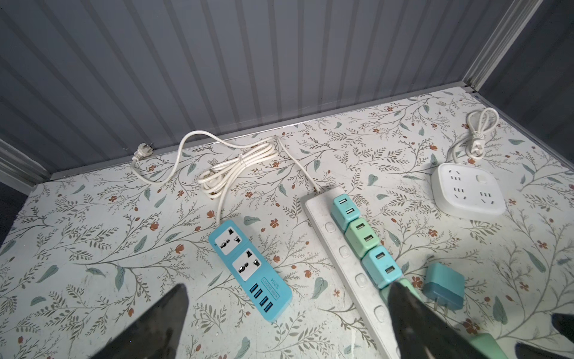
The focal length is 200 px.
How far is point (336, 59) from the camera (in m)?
0.47
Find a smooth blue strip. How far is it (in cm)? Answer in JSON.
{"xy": [250, 267], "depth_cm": 30.6}
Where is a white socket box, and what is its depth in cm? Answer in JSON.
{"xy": [467, 189], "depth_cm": 35.9}
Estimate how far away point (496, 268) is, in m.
0.32
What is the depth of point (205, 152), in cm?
48.5
